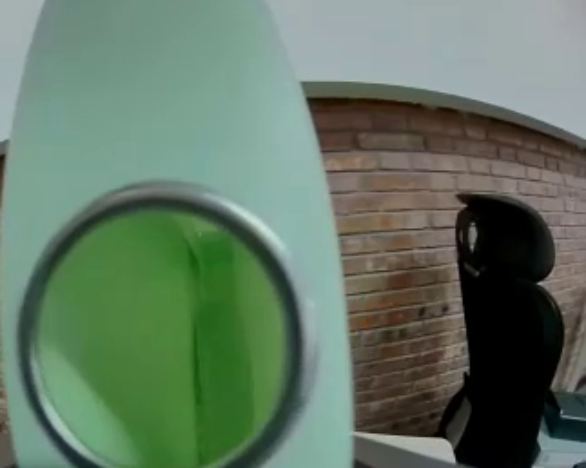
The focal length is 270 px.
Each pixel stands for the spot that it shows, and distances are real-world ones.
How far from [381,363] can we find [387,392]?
13.3 centimetres

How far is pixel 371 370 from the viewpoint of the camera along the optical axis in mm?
879

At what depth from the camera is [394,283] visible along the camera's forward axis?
0.876 metres

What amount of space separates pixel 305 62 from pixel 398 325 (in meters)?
0.788

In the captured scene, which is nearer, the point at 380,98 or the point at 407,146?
the point at 380,98

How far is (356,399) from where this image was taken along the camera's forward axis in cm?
87.5

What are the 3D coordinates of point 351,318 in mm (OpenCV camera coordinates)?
(185, 249, 840)

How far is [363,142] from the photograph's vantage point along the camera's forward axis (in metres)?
0.824

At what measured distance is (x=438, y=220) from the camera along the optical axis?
0.910 m

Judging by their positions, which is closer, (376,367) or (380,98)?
(380,98)

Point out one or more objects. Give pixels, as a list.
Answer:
- black office chair (503, 329)

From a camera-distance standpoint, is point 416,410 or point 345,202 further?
point 416,410

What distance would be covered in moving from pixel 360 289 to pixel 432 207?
1.148ft

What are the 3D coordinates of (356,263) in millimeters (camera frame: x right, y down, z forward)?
(186, 83, 834)

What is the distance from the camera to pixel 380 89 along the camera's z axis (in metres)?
0.720

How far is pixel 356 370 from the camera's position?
2.828ft

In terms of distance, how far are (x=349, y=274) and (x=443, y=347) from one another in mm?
501

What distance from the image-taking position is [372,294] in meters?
0.856
